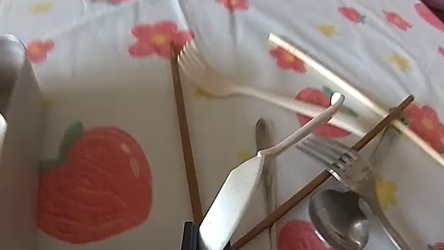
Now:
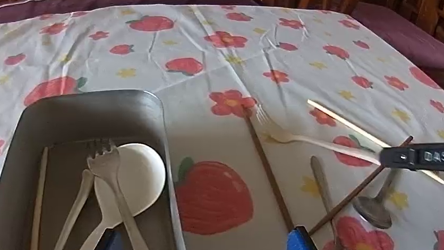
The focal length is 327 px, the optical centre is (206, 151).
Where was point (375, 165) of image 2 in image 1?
[355, 136]
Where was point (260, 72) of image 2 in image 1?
out of view
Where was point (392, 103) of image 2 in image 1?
[388, 46]
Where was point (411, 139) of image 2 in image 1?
[412, 99]
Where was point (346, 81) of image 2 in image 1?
[328, 11]
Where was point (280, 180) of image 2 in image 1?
[202, 158]
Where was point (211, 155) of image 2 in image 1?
[109, 117]
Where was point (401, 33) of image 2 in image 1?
out of view
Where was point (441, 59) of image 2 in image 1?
out of view
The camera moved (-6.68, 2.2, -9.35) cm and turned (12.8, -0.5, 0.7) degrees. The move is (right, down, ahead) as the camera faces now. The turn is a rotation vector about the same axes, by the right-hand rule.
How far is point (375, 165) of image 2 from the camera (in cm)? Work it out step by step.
Same point in image 1: (355, 136)
Lens distortion: too large to triangulate
Estimated depth: about 31.2 cm
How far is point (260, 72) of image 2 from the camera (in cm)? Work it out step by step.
Same point in image 1: out of view, so can't triangulate
Estimated depth: about 42.9 cm
